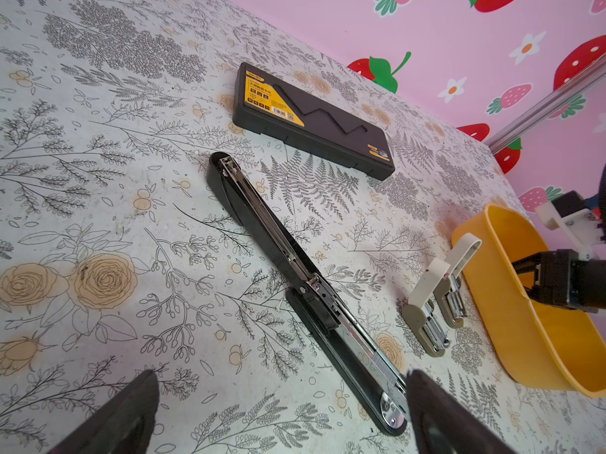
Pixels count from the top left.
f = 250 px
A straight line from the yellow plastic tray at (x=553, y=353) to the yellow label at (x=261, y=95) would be 17.3 inches long.
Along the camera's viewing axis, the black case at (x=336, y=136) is 13.9 inches out.
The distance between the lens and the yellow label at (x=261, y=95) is 12.3 inches.
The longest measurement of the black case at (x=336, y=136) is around 9.7 inches.
